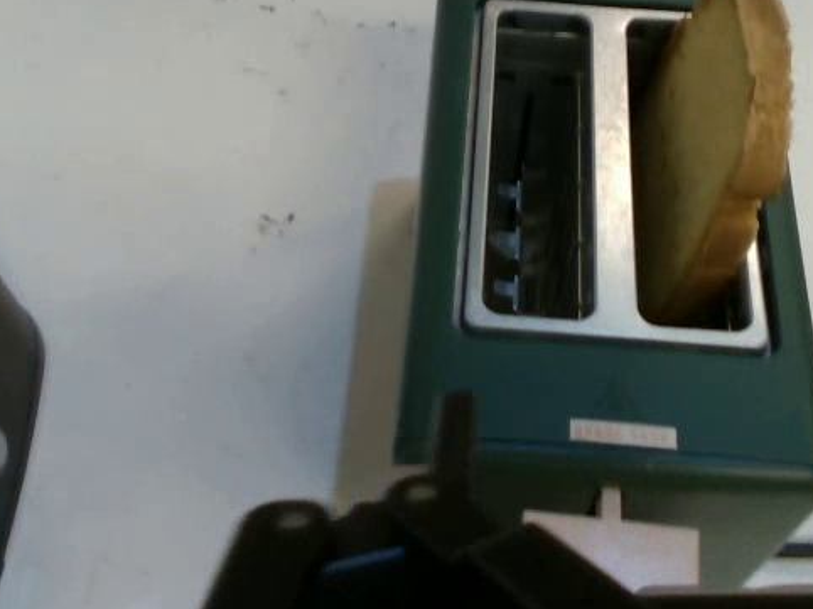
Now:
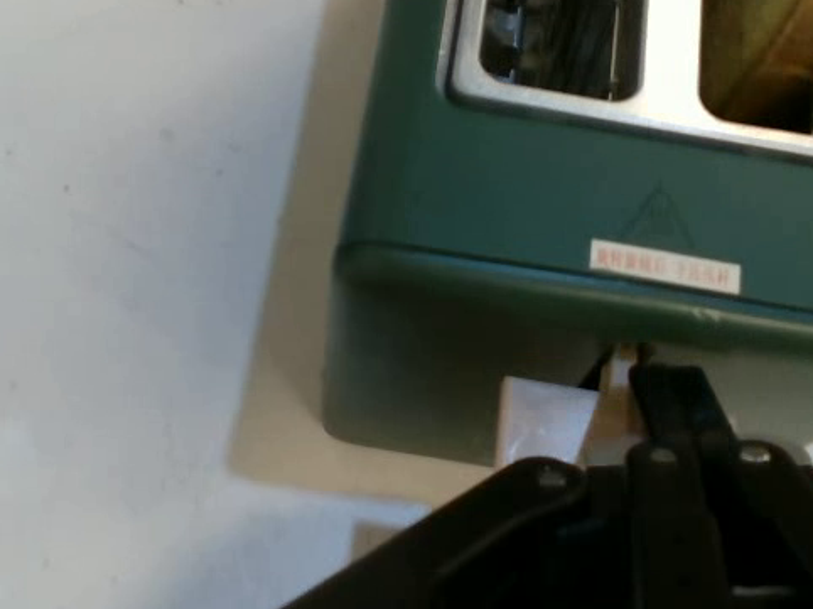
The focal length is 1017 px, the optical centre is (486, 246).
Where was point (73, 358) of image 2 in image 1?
[189, 546]
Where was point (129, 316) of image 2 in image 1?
[230, 508]
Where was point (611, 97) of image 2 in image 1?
[579, 313]
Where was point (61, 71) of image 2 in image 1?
[166, 316]
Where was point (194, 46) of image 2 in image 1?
[267, 285]
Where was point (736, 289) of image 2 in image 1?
[674, 445]
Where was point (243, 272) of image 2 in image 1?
[318, 463]
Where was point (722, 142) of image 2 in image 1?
[657, 342]
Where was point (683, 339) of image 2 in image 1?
[643, 485]
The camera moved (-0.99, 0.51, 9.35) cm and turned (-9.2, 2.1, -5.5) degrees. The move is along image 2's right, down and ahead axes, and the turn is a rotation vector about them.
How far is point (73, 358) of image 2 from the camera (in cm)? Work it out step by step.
In image 1: (189, 546)
Lens distortion: small
Corrected for the turn = (189, 546) rotated by (9.2, -2.1, 5.5) degrees = (139, 347)
Disparity in x = 139 - 73 = 66 px
Pixels from centre = 139 - 486 = -347 px
Depth = (focal length × move right - pixels from centre × move ahead) / disparity = (1017 × (-0.99) - (-347) × 9.35) / 66 = (-1006.83 - (-3244.45)) / 66 = 2237.62 / 66 = 33.9 cm
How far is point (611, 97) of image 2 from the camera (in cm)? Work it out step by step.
In image 1: (579, 313)
Lens distortion: small
Corrected for the turn = (579, 313) rotated by (9.2, -2.1, 5.5) degrees = (543, 156)
Disparity in x = 543 - 611 = -68 px
Pixels from centre = 543 - 486 = 57 px
Depth = (focal length × move right - pixels from centre × move ahead) / disparity = (1017 × (-0.99) - 57 × 9.35) / (-68) = (-1006.83 - 532.95) / (-68) = -1539.78 / (-68) = 22.6 cm
